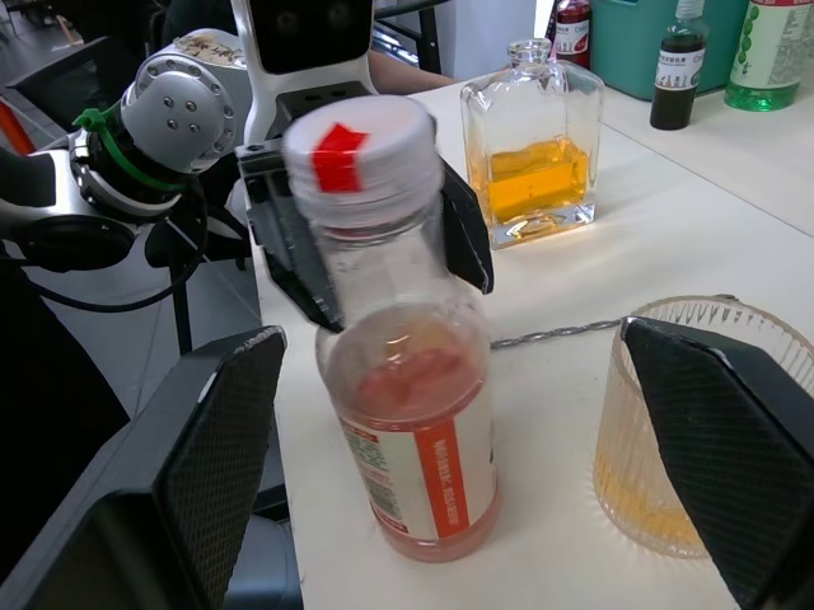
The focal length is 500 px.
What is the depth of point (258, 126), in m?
0.20
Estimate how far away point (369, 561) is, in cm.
23.4
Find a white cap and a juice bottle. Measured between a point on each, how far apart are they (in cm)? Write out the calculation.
White cap: at (363, 162), depth ≈ 11.1 cm
Juice bottle: at (405, 369), depth ≈ 15.7 cm
Offset across the image ≈ 5.3 cm
Depth offset = 15.7 - 11.1 = 4.6 cm
Distance = sqrt(offset across the image^2 + depth offset^2) = sqrt(5.3^2 + 4.6^2) = 7.0 cm
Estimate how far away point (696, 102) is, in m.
0.54
